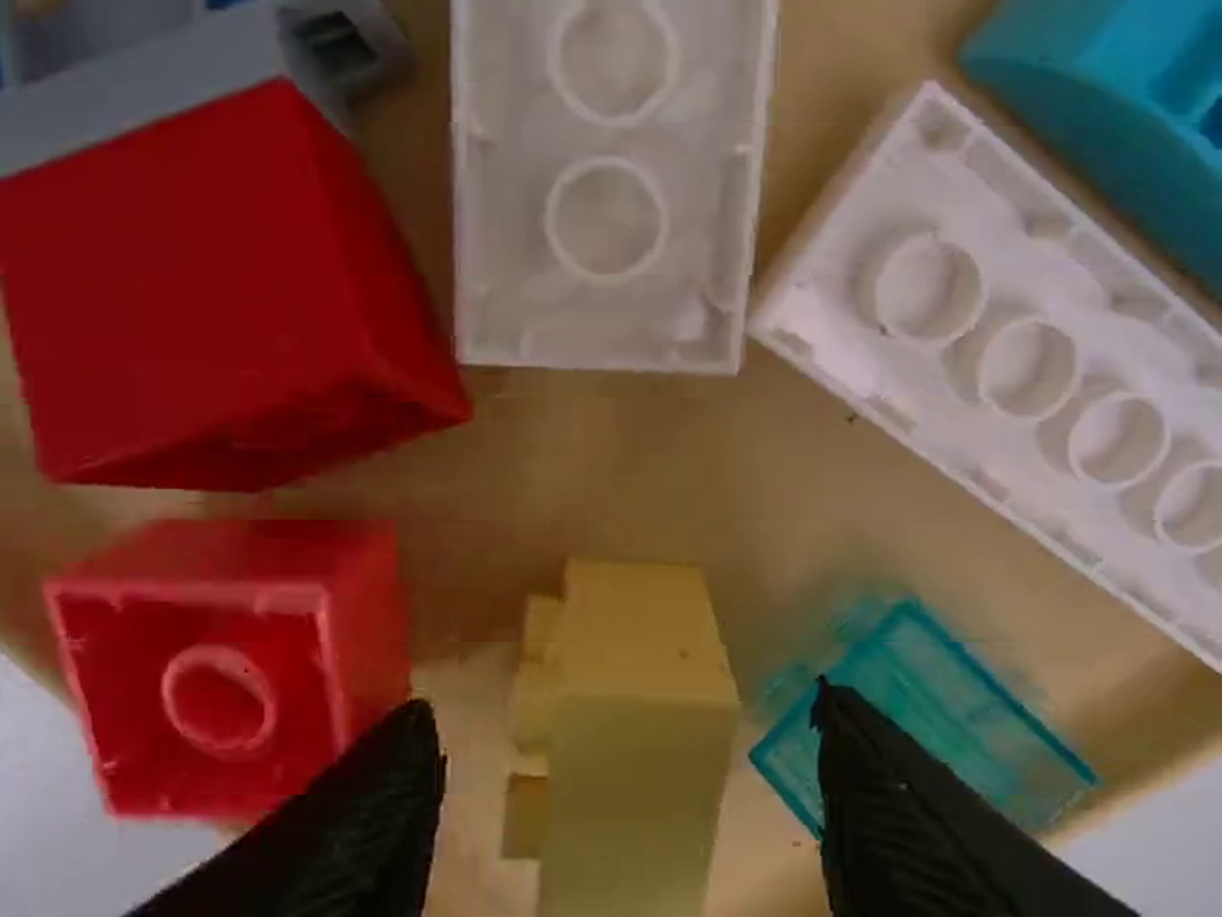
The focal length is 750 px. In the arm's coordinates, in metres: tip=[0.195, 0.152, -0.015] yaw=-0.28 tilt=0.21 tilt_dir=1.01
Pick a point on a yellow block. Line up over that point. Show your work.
Yellow block: at (634, 765)
Going straight down, the gripper lands at: (631, 736)
Error right in the picture ≈ -0.001 m
Error up in the picture ≈ 0.009 m, after correcting for the viewing angle (in raw pixels, the point is below the landing spot)
Picture right, in the arm's axes = (cos(yaw), sin(yaw)) = (cos(-0.28), sin(-0.28)) = (0.961, -0.276)
Picture up, in the arm's axes = (-sin(yaw), cos(yaw)) = (0.276, 0.961)
Move = error right × picture right + error up × picture up = -0.001 × (0.961, -0.276) + 0.009 × (0.276, 0.961) = (0.002, 0.009) m
New position = tip + move = (0.195, 0.152) + (0.002, 0.009) = (0.197, 0.161) m
Length of the move = √(0.002² + 0.009²) = 0.009 m
Already lined up (within 0.02 m)? 0.009 < 0.02, so yes
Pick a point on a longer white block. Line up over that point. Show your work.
Longer white block: at (1051, 363)
Going straight down, the gripper lands at: (631, 736)
Error right in the picture ≈ 0.049 m
Error up in the picture ≈ 0.047 m
Picture right, in the arm's axes = (cos(yaw), sin(yaw)) = (cos(-0.28), sin(-0.28)) = (0.961, -0.276)
Picture up, in the arm's axes = (-sin(yaw), cos(yaw)) = (0.276, 0.961)
Move = error right × picture right + error up × picture up = 0.049 × (0.961, -0.276) + 0.047 × (0.276, 0.961) = (0.060, 0.032) m
New position = tip + move = (0.195, 0.152) + (0.060, 0.032) = (0.255, 0.184) m
Length of the move = √(0.060² + 0.032²) = 0.068 m
Already lined up (within 0.02 m)? 0.068 ≥ 0.02, so no
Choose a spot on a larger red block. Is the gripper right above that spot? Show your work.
Larger red block: at (201, 289)
Going straight down, the gripper lands at: (631, 736)
Error right in the picture ≈ -0.039 m
Error up in the picture ≈ 0.056 m
Picture right, in the arm's axes = (cos(yaw), sin(yaw)) = (cos(-0.28), sin(-0.28)) = (0.961, -0.276)
Picture up, in the arm's axes = (-sin(yaw), cos(yaw)) = (0.276, 0.961)
Move = error right × picture right + error up × picture up = -0.039 × (0.961, -0.276) + 0.056 × (0.276, 0.961) = (-0.022, 0.065) m
New position = tip + move = (0.195, 0.152) + (-0.022, 0.065) = (0.173, 0.217) m
Length of the move = √((-0.022)² + 0.065²) = 0.069 m
Lined up (within 0.02 m)? 0.069 ≥ 0.02, so no
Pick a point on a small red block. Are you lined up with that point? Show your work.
Small red block: at (230, 660)
Going straight down, the gripper lands at: (631, 736)
Error right in the picture ≈ -0.044 m
Error up in the picture ≈ 0.018 m
Picture right, in the arm's axes = (cos(yaw), sin(yaw)) = (cos(-0.28), sin(-0.28)) = (0.961, -0.276)
Picture up, in the arm's axes = (-sin(yaw), cos(yaw)) = (0.276, 0.961)
Move = error right × picture right + error up × picture up = -0.044 × (0.961, -0.276) + 0.018 × (0.276, 0.961) = (-0.037, 0.029) m
New position = tip + move = (0.195, 0.152) + (-0.037, 0.029) = (0.158, 0.181) m
Length of the move = √((-0.037)² + 0.029²) = 0.047 m
Lined up (within 0.02 m)? 0.047 ≥ 0.02, so no
